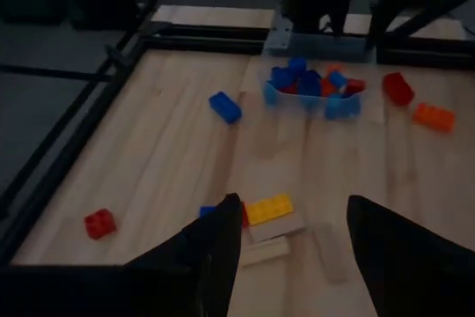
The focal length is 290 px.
If the goal is to get the red block seen at <99, 220> farther from the photo's vertical midline, should I tap its left or right side?
right
Counting pixel rows from the top of the image, which of the red block seen at <99, 220> or the small blue studded plastic brick seen at <227, 108> has the lower row index?
the small blue studded plastic brick
Would choosing the red block seen at <99, 220> be an error if the request was for whichever of the red block seen at <99, 220> and the small blue studded plastic brick seen at <227, 108> is further right in the image?
yes
